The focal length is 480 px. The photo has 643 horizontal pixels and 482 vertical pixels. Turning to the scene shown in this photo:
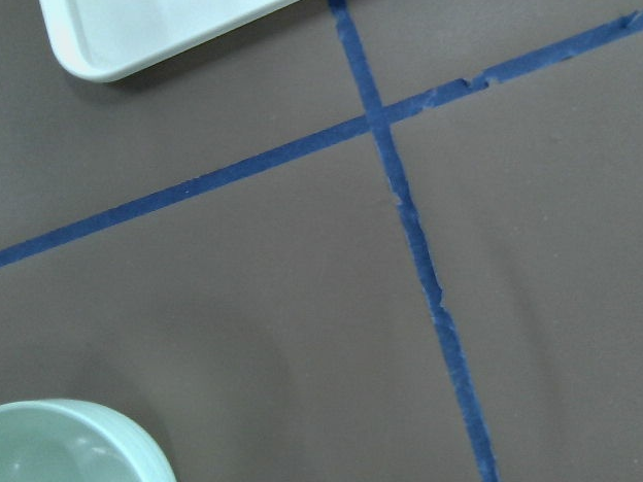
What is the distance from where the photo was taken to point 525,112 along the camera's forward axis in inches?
9.59

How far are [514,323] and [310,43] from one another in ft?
0.610

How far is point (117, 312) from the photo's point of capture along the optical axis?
281 mm

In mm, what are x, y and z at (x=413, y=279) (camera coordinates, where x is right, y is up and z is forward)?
(48, -20, 250)

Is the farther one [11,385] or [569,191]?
[11,385]

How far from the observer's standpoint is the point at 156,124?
28.2 centimetres

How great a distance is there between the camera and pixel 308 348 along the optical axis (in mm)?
259

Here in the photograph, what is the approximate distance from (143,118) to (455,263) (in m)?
0.198

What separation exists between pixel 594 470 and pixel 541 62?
20.5cm

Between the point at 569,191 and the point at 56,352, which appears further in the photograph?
the point at 56,352

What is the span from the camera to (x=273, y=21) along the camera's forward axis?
0.271 meters

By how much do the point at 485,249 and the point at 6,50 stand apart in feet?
1.042

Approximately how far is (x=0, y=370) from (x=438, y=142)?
11.62 inches

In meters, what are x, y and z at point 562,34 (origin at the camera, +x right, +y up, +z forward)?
(0.123, 0.105, 0.242)

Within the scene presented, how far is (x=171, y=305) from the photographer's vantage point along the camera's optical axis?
0.275 metres

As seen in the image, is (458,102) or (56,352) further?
(56,352)

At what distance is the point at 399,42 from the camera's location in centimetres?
25.7

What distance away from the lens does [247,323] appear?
266mm

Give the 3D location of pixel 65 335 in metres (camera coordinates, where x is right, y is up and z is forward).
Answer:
(-0.154, -0.057, 0.287)

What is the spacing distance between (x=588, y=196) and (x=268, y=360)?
0.187 m

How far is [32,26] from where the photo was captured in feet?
0.987
